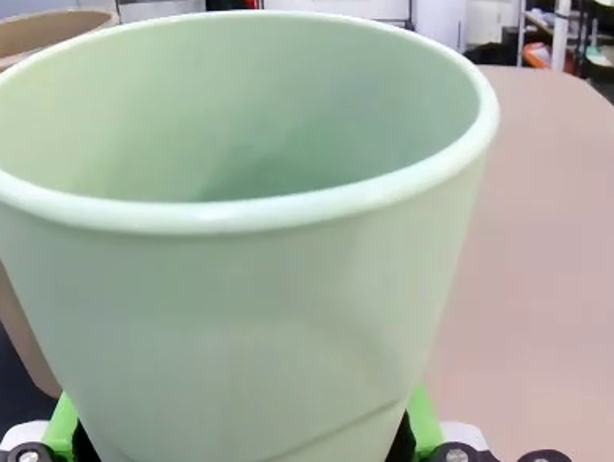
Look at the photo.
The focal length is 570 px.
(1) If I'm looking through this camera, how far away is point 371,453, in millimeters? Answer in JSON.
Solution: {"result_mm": 98}
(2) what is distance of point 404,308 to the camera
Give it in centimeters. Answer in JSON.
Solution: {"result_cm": 7.3}
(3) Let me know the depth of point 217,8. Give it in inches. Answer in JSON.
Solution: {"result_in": 133.5}
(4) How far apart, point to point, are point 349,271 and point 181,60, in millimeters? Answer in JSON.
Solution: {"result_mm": 71}
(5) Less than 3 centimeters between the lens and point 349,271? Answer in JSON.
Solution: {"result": false}
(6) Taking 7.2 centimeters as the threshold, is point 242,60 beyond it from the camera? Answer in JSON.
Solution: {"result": true}
